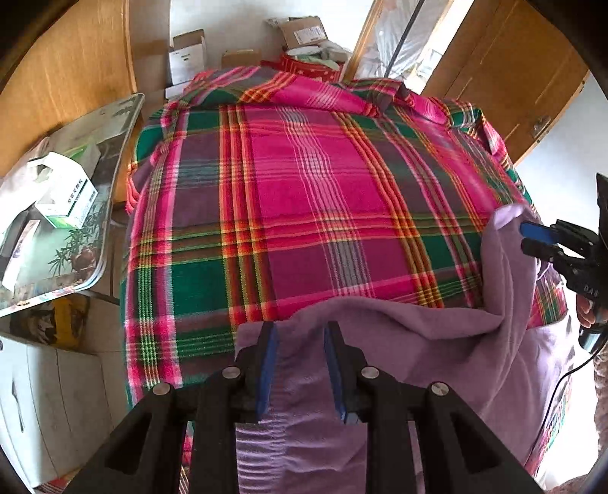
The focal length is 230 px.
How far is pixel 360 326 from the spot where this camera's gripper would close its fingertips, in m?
0.035

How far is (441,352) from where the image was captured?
0.139m

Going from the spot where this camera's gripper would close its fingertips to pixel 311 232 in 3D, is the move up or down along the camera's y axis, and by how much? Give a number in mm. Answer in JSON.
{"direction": "up", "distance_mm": 60}

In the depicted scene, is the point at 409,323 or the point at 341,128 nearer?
the point at 409,323

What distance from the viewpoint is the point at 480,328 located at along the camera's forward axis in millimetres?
136

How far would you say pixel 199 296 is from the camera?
138 millimetres

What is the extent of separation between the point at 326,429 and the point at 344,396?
0.056 m

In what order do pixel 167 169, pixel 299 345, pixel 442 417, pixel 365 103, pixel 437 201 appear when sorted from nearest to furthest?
pixel 442 417
pixel 299 345
pixel 167 169
pixel 437 201
pixel 365 103

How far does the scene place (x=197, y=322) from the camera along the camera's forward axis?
0.434 ft

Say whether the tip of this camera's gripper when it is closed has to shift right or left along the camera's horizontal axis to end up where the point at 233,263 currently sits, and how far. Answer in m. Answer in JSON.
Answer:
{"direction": "left", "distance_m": 0.045}

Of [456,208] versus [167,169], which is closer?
[167,169]

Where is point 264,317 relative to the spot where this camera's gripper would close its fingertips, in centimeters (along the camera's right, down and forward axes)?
(-2.3, -0.3, 1.2)

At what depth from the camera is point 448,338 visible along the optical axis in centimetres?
14.1

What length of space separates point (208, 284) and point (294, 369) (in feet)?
0.250

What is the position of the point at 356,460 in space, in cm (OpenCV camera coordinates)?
(3.1, 11.1, 9.7)

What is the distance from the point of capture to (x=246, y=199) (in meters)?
0.172

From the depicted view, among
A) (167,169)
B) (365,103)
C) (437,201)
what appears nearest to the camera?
(167,169)

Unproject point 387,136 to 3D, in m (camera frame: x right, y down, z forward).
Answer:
(0.115, -0.176, 0.262)

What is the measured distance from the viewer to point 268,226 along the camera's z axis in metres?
0.167

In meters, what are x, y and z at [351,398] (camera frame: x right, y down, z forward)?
(0.016, 0.042, 0.065)

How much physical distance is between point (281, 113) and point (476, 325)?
29.4 centimetres

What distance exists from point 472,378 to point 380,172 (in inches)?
8.21

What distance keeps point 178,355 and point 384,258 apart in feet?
0.541

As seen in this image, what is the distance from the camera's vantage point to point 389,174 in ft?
0.730

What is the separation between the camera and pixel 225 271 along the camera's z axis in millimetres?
148

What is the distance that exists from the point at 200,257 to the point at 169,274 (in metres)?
0.024

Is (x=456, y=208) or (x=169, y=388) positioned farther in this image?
(x=456, y=208)
